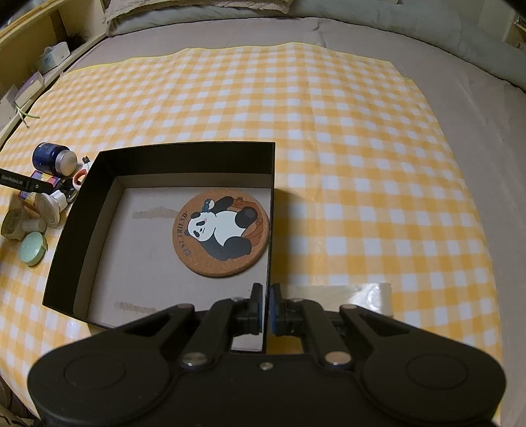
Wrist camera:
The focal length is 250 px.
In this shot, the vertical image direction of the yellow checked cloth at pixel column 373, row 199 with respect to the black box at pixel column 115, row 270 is up.
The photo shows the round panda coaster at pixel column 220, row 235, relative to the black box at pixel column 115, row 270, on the right.
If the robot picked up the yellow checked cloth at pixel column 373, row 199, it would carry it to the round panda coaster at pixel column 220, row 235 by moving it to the left in the frame.
